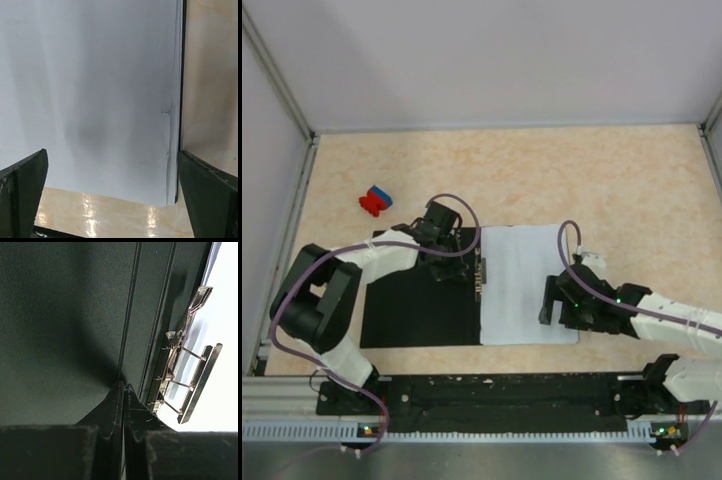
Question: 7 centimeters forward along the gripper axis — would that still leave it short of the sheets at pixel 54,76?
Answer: no

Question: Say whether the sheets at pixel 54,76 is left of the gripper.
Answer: yes

